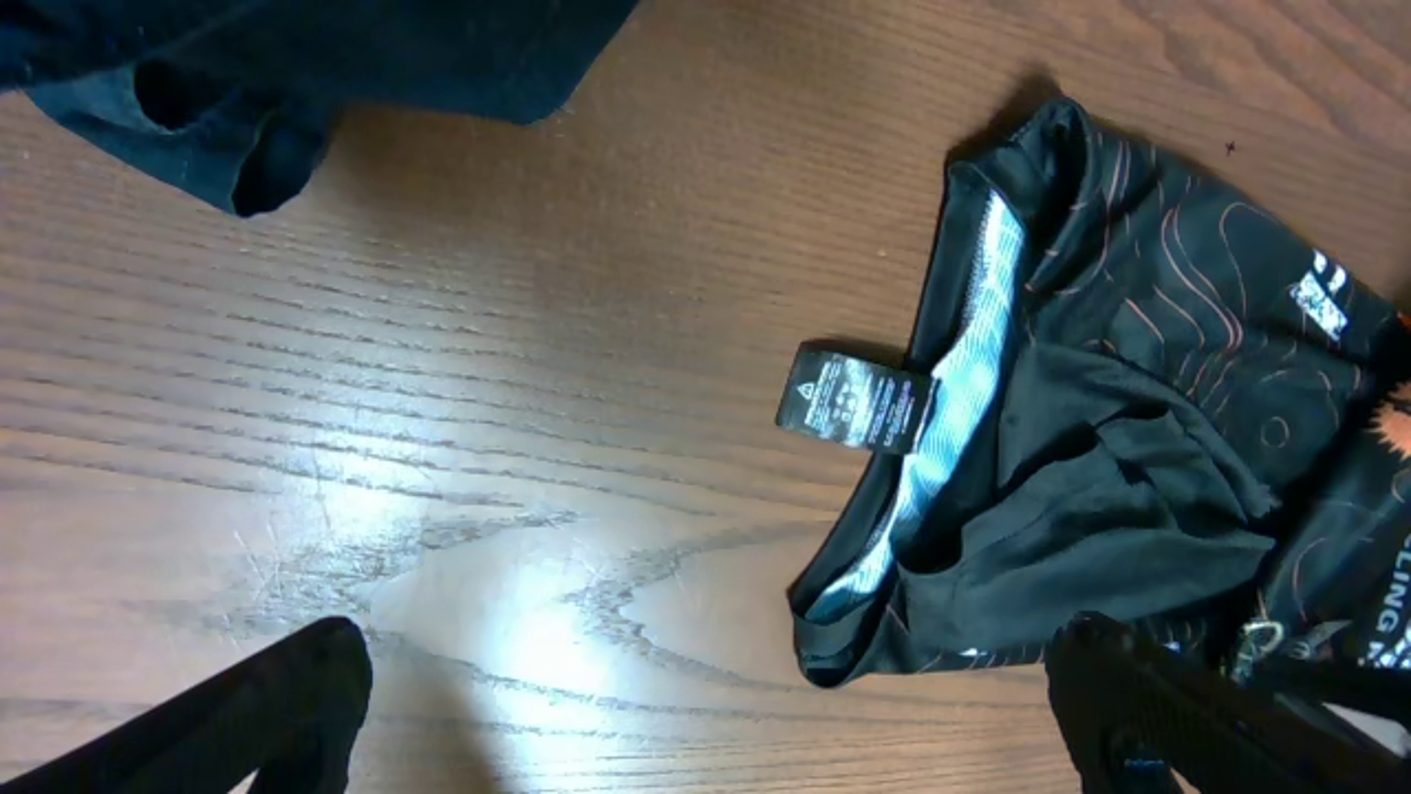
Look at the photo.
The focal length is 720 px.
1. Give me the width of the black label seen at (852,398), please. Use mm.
31
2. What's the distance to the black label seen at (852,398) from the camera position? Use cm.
24.6
